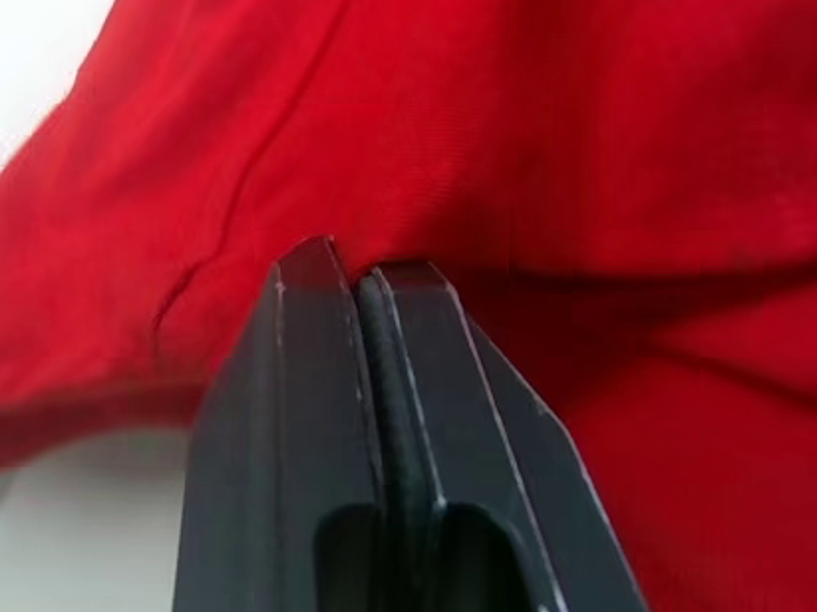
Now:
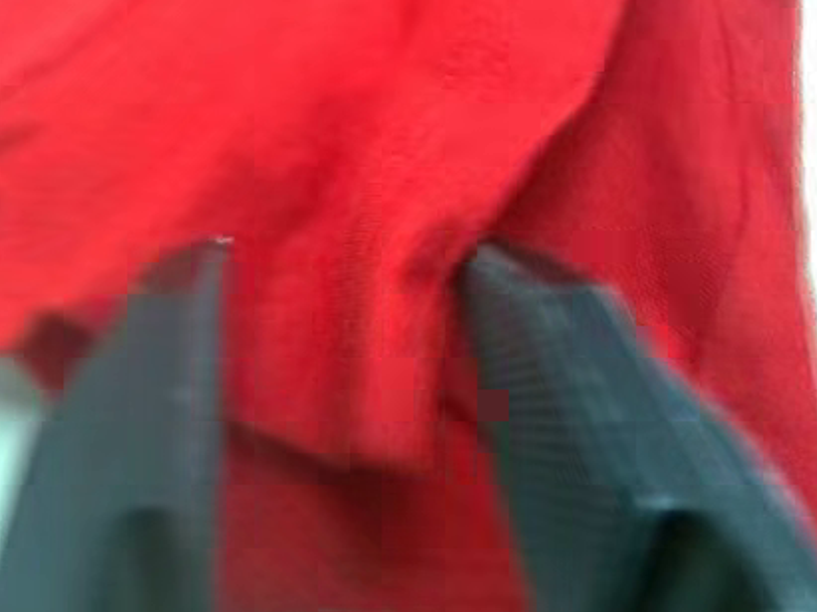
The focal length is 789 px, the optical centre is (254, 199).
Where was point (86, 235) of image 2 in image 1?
hidden
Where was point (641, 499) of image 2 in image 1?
on the gripper
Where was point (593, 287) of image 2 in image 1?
on the gripper
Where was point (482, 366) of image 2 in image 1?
on the gripper
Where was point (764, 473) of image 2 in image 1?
on the gripper
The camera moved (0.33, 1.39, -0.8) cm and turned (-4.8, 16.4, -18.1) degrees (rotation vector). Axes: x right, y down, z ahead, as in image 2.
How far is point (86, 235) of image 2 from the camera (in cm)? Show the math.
Match in image 1: hidden, so can't triangulate
Estimated depth ≈ 10.1 cm
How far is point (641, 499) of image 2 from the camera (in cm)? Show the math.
Match in image 1: it moves with the camera, so can't triangulate
Estimated depth ≈ 5.8 cm
